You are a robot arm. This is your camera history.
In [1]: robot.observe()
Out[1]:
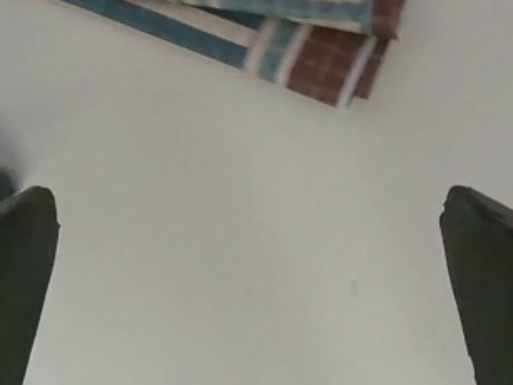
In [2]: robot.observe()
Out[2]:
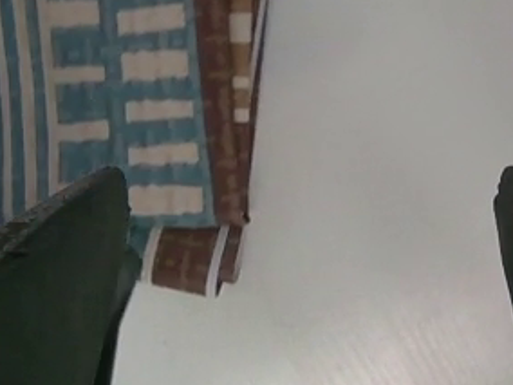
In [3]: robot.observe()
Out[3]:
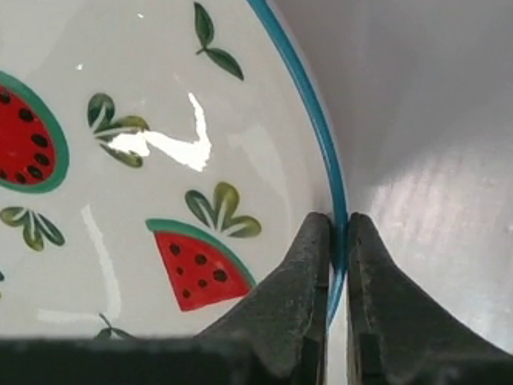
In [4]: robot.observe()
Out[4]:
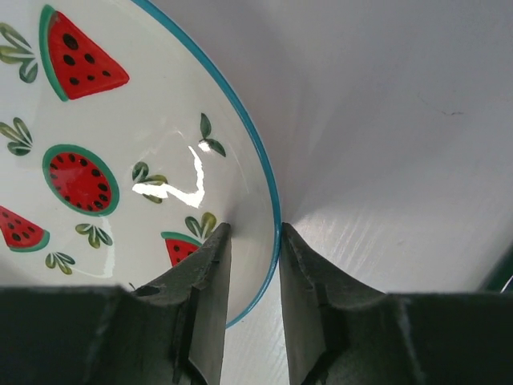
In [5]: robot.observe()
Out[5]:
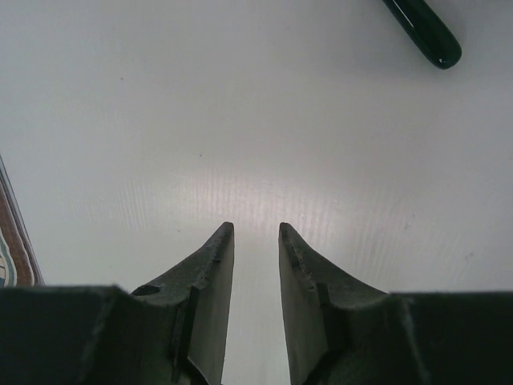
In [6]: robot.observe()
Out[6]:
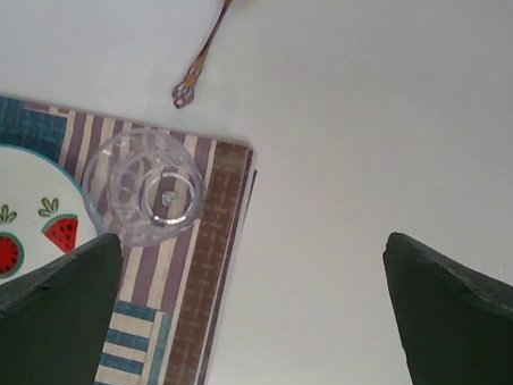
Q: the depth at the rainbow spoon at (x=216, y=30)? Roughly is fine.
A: 42cm.
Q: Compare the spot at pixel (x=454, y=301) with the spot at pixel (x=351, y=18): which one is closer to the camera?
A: The spot at pixel (x=454, y=301).
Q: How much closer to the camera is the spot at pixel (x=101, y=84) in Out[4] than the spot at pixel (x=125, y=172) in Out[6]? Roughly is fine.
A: 28cm.
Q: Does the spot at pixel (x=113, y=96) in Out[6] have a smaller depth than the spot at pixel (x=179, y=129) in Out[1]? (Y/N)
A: N.
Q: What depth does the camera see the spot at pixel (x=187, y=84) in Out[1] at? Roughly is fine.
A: 30cm.
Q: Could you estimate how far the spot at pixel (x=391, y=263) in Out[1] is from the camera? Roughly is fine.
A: 28cm.
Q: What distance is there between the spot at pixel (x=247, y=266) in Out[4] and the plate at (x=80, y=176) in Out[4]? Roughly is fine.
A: 9cm.
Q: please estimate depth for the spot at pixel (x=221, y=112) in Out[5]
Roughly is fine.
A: 23cm.
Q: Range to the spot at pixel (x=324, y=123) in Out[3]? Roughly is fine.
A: 14cm.
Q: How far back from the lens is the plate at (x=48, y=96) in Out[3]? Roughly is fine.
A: 16cm.
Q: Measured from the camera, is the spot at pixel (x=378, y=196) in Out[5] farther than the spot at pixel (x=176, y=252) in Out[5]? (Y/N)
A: N.
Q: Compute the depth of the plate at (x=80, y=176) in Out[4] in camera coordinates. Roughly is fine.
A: 15cm.
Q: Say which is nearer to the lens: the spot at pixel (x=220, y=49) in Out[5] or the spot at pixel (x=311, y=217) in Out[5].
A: The spot at pixel (x=220, y=49) in Out[5].
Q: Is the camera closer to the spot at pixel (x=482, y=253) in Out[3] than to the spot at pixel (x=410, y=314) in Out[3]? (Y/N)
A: N.
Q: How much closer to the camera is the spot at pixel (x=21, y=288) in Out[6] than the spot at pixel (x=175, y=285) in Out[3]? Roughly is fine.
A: 9cm.
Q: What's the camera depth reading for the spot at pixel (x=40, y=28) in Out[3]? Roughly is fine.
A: 15cm.
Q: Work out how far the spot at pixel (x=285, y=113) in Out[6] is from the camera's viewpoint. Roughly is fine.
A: 40cm.
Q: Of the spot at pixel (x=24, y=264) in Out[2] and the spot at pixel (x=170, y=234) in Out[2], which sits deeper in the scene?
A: The spot at pixel (x=170, y=234) in Out[2].
